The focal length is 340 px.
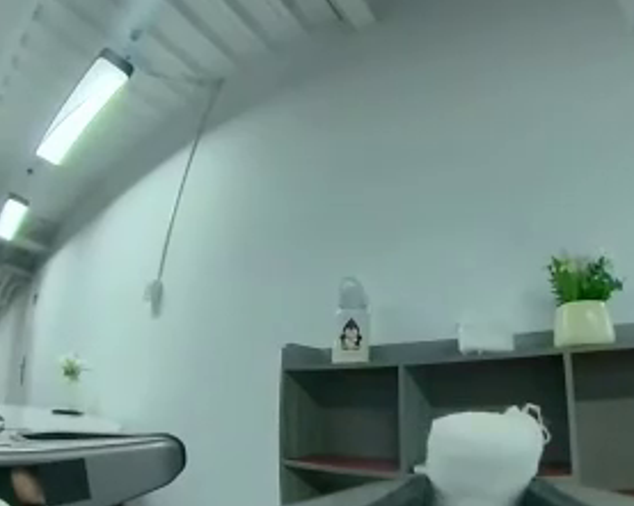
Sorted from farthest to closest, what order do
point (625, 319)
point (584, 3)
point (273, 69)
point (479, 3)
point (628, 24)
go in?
point (273, 69) > point (479, 3) > point (584, 3) > point (628, 24) > point (625, 319)

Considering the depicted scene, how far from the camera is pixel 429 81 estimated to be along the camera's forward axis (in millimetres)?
1034

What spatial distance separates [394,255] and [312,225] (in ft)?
1.05

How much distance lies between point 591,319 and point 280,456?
0.70 m

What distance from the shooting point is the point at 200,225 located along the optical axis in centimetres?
154.6

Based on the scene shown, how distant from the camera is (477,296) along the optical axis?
2.213 ft

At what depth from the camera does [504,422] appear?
88 millimetres

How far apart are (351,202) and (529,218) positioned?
50.7 cm

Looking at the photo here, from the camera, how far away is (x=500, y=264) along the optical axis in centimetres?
66.6

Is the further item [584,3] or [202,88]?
[202,88]

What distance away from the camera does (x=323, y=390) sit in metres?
0.83

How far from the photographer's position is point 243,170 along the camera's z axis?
1.48 meters

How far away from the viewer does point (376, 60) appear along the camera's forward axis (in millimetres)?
1252

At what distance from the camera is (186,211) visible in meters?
1.69

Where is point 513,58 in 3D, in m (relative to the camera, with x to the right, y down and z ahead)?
(0.517, -0.610, 0.871)

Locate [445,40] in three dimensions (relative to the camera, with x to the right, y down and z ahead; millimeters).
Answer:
(371, -751, 1084)

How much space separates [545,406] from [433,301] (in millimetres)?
338

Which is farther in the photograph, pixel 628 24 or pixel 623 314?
pixel 628 24

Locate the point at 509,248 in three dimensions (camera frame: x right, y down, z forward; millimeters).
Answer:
(401, -21, 666)

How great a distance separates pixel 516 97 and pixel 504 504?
1002 millimetres

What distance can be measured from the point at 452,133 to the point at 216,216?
0.97 metres

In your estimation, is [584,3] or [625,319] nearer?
[625,319]

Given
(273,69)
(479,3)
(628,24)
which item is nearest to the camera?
(628,24)
